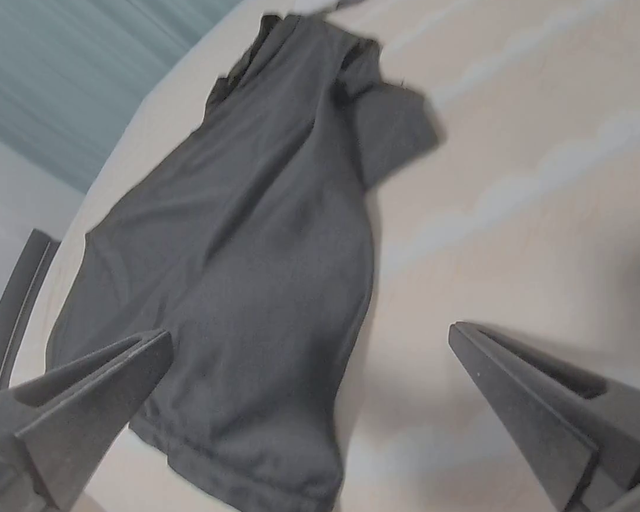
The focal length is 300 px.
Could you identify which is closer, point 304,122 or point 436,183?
point 436,183

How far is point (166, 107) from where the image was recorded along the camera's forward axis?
2.301 ft

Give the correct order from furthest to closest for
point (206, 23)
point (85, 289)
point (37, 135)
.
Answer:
point (37, 135) → point (206, 23) → point (85, 289)

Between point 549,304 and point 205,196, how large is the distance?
257 mm

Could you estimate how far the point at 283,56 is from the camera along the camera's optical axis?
27.3 cm

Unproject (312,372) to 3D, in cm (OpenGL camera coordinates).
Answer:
(-0.3, -5.0, -13.0)

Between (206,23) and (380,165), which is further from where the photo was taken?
(206,23)

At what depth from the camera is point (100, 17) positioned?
40.07 inches

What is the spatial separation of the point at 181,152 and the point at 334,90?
10.03 inches

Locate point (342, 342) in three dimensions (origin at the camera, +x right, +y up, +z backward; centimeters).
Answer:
(0.9, -3.6, -12.9)

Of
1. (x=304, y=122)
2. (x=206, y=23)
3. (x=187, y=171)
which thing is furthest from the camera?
(x=206, y=23)

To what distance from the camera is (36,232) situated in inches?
66.44

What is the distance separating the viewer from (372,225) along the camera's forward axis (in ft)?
0.475

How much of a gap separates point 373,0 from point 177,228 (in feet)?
0.995

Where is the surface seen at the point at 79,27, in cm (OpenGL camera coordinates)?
(-131.5, 114.8, -102.9)

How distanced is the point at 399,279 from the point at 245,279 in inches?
3.39

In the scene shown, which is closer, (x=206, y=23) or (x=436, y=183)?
(x=436, y=183)

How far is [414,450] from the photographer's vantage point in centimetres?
9.7

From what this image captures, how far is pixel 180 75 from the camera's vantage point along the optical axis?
862mm

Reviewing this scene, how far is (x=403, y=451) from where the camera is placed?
10.0 centimetres

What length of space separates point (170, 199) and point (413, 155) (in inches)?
10.86

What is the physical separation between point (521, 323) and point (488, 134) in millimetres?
83

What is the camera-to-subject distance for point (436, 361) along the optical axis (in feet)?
0.347
